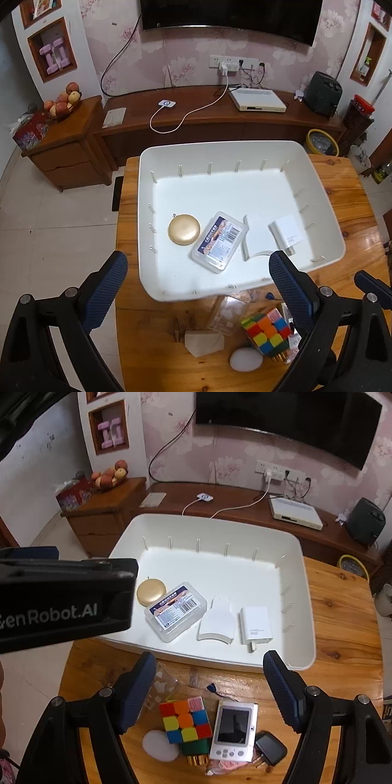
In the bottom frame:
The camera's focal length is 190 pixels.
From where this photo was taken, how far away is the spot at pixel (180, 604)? Approx. 27.9 cm
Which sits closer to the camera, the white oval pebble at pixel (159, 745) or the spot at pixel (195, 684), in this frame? The white oval pebble at pixel (159, 745)
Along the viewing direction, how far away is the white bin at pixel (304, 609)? Approx. 23.2 cm
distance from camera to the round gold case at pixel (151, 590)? Approx. 31.4 cm
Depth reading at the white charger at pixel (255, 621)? Approx. 26.7 cm
